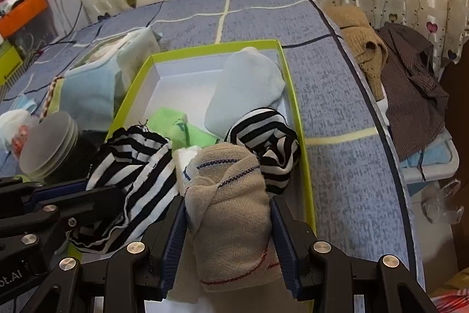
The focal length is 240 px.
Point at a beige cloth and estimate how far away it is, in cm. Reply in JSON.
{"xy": [226, 198], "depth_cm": 10.6}
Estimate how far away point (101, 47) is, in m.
0.236
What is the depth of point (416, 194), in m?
0.734
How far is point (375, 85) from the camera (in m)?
0.387
